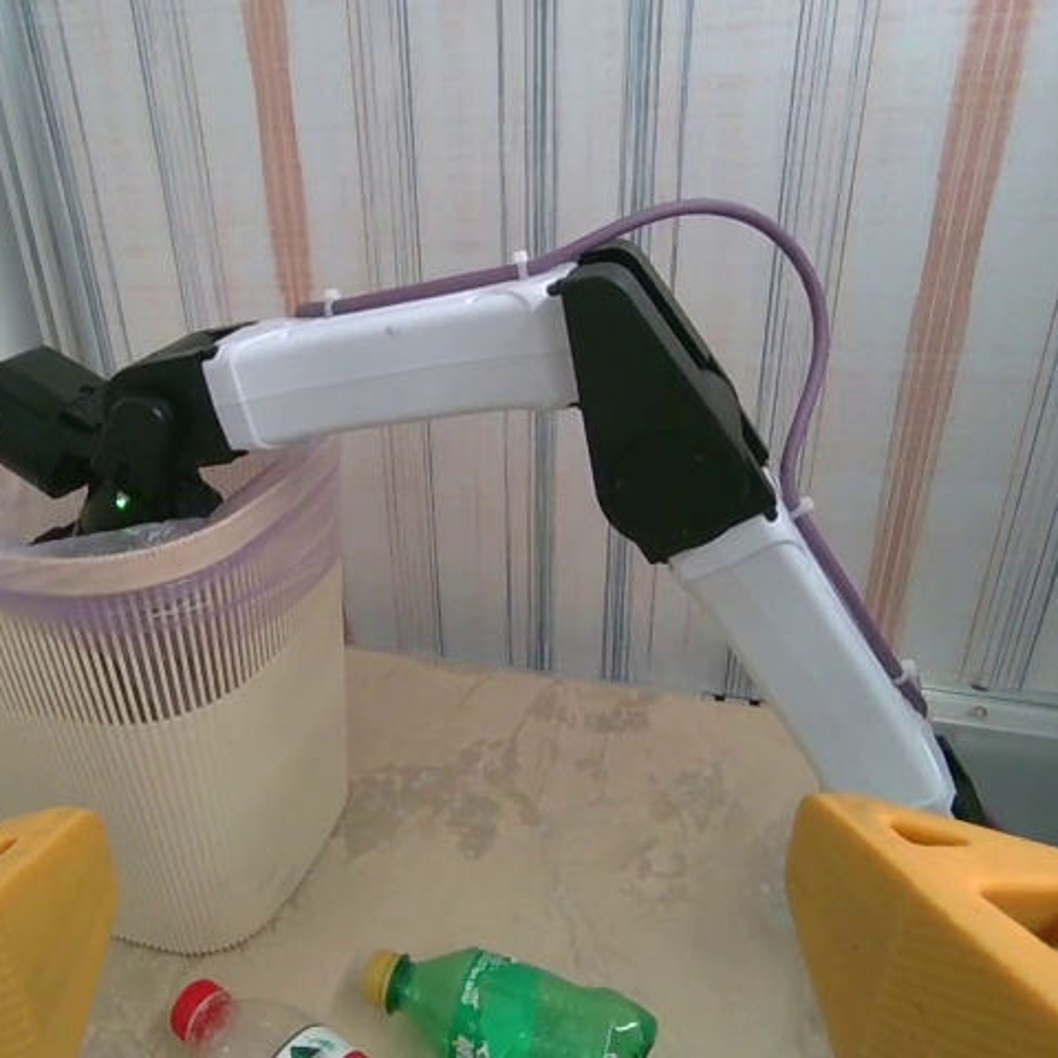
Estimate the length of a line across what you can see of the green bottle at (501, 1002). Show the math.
Physical size ≈ 14.3 cm
Edges: (371, 1002), (631, 1002)
Size in pixels = 631 − 371 = 260 px
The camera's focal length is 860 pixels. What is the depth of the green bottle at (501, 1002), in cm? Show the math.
Depth = focal length × physical size / size in pixels = 860 × 14.3 / 260 = 47.3 cm
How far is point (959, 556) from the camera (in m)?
0.699
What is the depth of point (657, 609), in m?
0.805
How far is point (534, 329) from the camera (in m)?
0.360
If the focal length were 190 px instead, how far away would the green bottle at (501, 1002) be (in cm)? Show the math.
Depth = focal length × physical size / size in pixels = 190 × 14.3 / 260 = 10.4 cm
